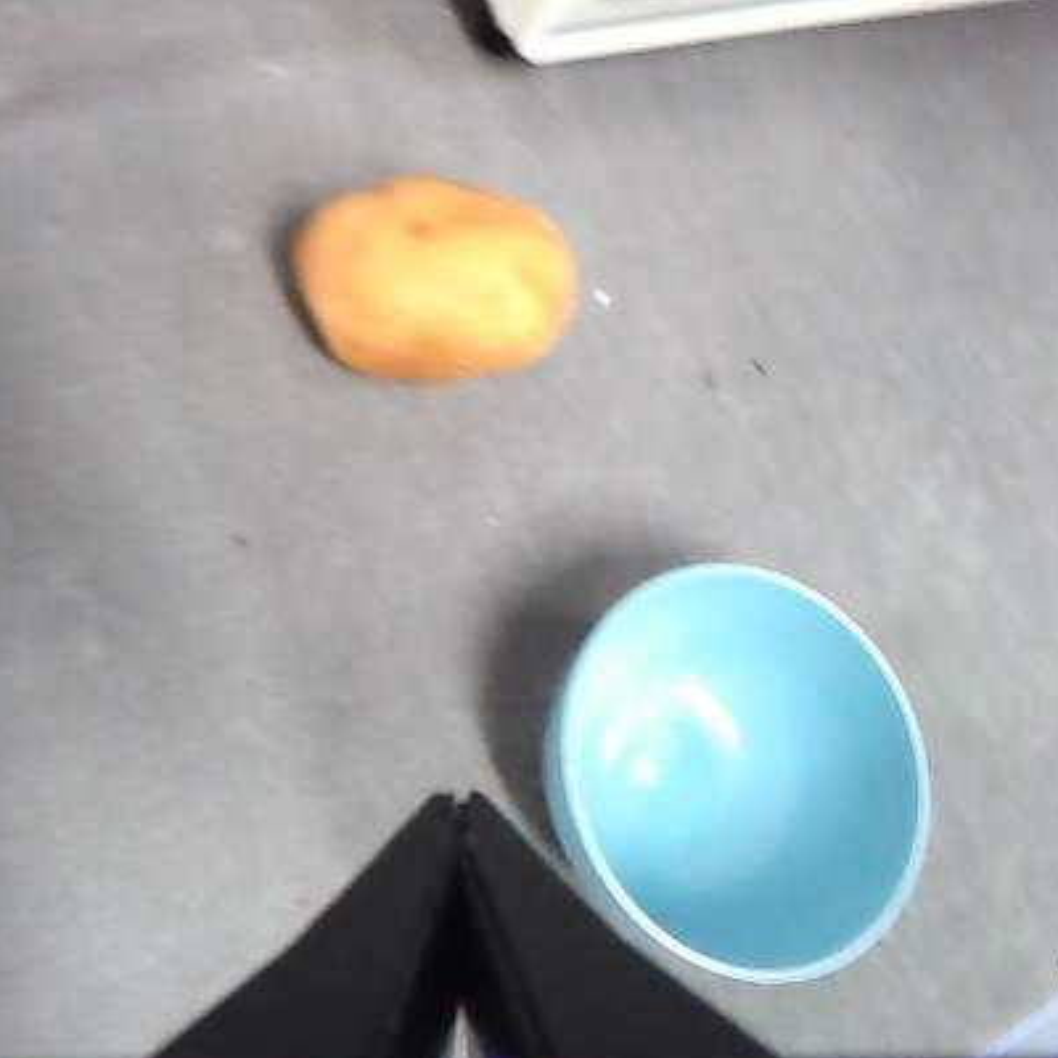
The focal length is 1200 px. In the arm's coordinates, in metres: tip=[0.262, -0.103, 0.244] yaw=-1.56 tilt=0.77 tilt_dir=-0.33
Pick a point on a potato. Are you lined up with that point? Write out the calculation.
Potato: pixel (432, 279)
Spot straight below the gripper: (202, 980)
Error right in the picture ≈ 0.049 m
Error up in the picture ≈ 0.201 m
Picture right, in the arm's axes = (cos(yaw), sin(yaw)) = (cos(-1.56), sin(-1.56)) = (0.011, -1.000)
Picture up, in the arm's axes = (-sin(yaw), cos(yaw)) = (1.000, 0.011)
Move = error right × picture right + error up × picture up = 0.049 × (0.011, -1.000) + 0.201 × (1.000, 0.011) = (0.202, -0.047) m
Target = tip + move = (0.262, -0.103) + (0.202, -0.047) = (0.464, -0.150) m
Length of the move = √(0.202² + (-0.047)²) = 0.207 m
Lined up (within 0.02 m)? 0.207 ≥ 0.02, so no
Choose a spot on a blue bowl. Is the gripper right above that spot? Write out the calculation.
Blue bowl: pixel (739, 781)
Spot straight below the gripper: (202, 980)
Error right in the picture ≈ 0.169 m
Error up in the picture ≈ 0.063 m
Picture right, in the arm's axes = (cos(yaw), sin(yaw)) = (cos(-1.56), sin(-1.56)) = (0.011, -1.000)
Picture up, in the arm's axes = (-sin(yaw), cos(yaw)) = (1.000, 0.011)
Move = error right × picture right + error up × picture up = 0.169 × (0.011, -1.000) + 0.063 × (1.000, 0.011) = (0.065, -0.168) m
Target = tip + move = (0.262, -0.103) + (0.065, -0.168) = (0.327, -0.271) m
Length of the move = √(0.065² + (-0.168)²) = 0.180 m
Lined up (within 0.02 m)? 0.180 ≥ 0.02, so no
